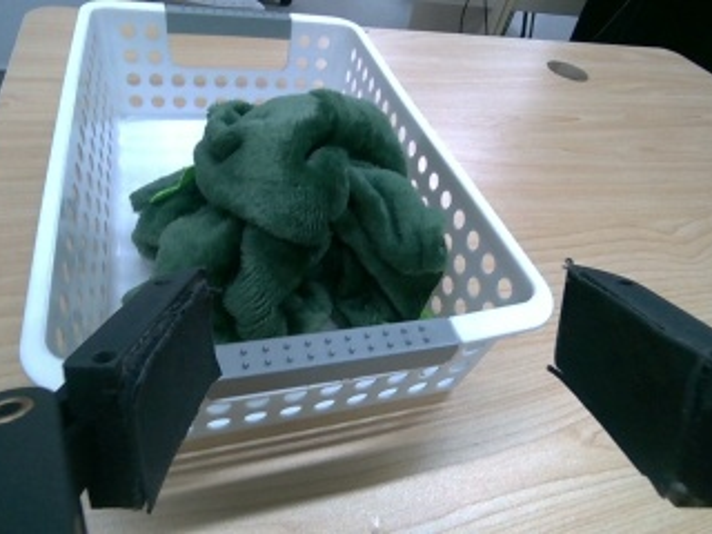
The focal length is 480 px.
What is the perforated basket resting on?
The basket is resting on a light wooden table.
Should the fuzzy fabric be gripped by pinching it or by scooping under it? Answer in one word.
Pinching
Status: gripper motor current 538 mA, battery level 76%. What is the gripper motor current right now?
538 mA
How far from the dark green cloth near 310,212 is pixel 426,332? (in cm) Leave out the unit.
5.7
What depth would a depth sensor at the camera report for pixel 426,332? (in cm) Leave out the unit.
15.6
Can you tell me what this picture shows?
A white plastic basket with grey handles holds a crumpled dark green cloth on a wooden table, with two black gripper fingers in the foreground.
